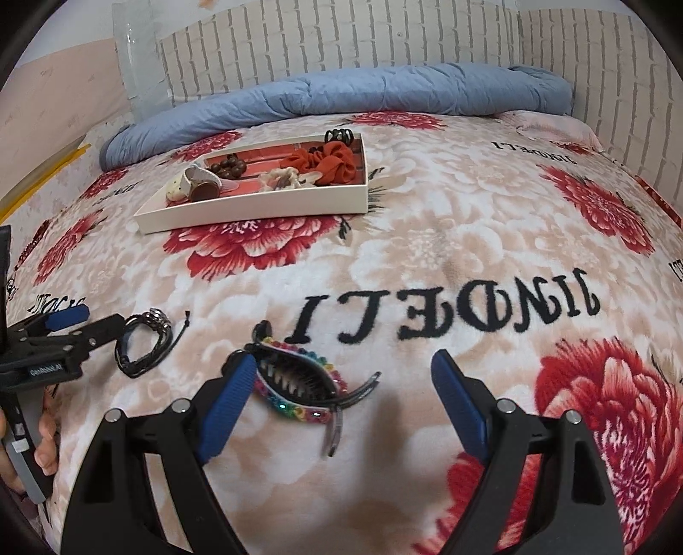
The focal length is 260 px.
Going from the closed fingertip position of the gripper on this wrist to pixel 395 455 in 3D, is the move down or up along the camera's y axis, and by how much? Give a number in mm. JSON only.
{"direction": "down", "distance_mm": 55}

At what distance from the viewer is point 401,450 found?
11.5 centimetres

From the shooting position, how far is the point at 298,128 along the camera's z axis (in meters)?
0.62

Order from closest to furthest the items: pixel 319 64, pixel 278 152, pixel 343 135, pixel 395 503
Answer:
pixel 395 503 < pixel 343 135 < pixel 278 152 < pixel 319 64

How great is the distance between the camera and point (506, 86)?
565mm

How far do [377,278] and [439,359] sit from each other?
0.376 feet

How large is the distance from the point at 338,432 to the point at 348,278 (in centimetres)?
12.5

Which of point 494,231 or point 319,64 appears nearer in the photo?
point 494,231

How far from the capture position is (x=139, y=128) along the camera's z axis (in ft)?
2.40

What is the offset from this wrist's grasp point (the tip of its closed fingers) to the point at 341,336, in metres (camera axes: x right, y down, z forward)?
(-0.002, 0.001, 0.045)

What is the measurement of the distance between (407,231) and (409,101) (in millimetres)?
683

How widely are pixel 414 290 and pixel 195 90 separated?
4.833 feet

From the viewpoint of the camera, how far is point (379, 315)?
185mm

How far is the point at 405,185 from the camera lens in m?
0.32

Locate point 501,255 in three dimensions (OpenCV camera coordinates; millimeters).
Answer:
(149, -23, 214)

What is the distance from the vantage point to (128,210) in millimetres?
387

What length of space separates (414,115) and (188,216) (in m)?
0.70

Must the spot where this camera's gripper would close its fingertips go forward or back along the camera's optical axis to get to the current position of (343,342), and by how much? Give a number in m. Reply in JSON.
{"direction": "forward", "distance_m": 0.042}

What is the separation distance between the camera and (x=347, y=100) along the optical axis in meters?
0.69

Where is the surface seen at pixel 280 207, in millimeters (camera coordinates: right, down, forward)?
(-69, -81, 281)

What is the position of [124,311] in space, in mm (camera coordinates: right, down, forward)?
(-232, 33, 208)

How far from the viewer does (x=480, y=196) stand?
292mm

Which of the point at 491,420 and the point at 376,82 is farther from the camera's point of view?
the point at 376,82

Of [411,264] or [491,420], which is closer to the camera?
[491,420]

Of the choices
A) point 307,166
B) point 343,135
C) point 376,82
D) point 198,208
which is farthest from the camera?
point 376,82

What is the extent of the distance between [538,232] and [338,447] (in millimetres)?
291

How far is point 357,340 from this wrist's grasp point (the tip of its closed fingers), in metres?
0.04
